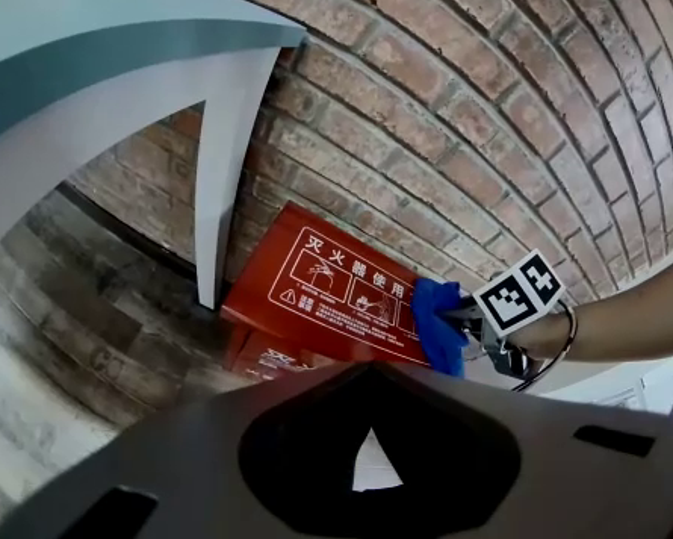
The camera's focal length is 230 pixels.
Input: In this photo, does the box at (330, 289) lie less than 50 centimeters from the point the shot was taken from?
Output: Yes
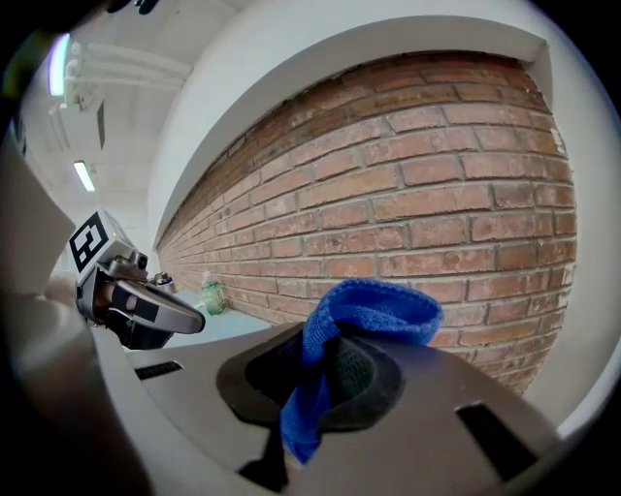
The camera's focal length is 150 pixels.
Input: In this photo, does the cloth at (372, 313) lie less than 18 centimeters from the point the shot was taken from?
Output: Yes
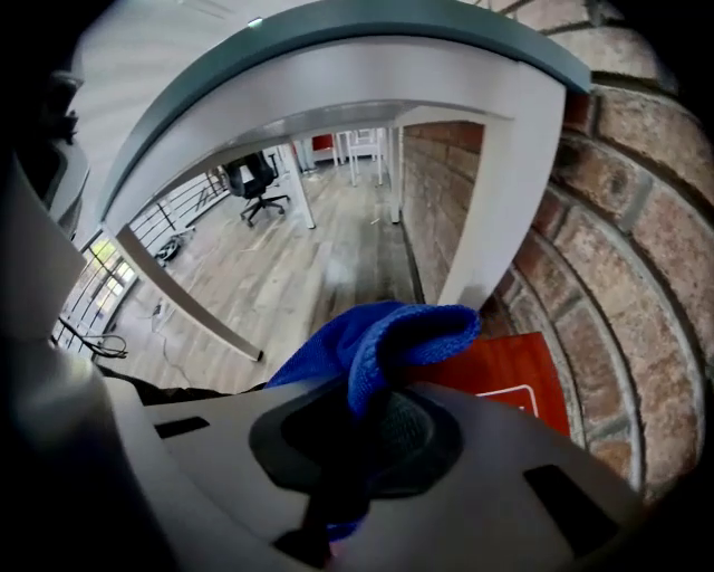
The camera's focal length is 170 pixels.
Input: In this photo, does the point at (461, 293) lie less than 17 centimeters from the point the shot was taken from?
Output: No
